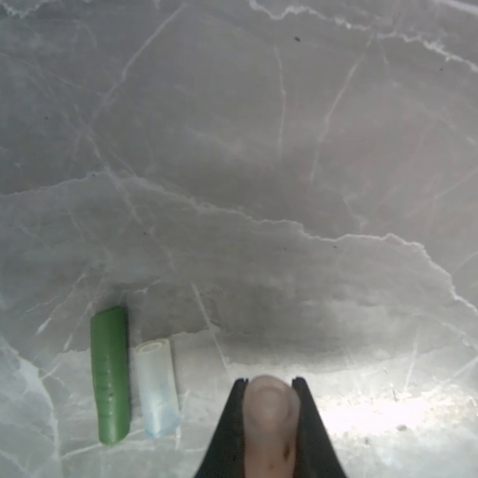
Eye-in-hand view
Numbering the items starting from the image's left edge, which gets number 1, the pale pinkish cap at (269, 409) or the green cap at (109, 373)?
The green cap

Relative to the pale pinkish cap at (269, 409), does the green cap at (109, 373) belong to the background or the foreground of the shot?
The background

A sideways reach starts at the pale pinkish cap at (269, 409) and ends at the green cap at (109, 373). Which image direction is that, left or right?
Left

